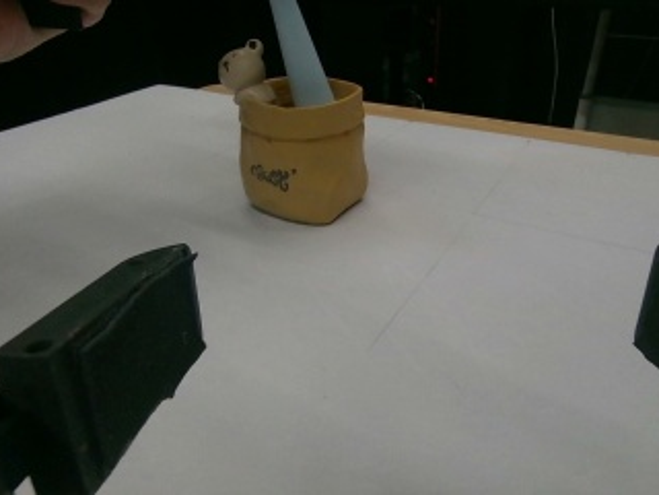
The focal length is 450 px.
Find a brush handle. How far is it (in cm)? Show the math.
Position in the image: (297, 48)
Opposite edges: (282, 58), (313, 46)
Apparent size = sqrt((313 - 282)**2 + (58 - 46)**2) = 33 px
Physical size ~ 1.9 cm
Distance from the camera = focal length * physical size / apparent size = 450 * 1.9 / 33 = 25.9 cm
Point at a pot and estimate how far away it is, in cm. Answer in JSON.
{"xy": [301, 161], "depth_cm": 26.4}
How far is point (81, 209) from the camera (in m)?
0.321
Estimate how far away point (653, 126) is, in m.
1.457
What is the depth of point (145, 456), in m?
0.159
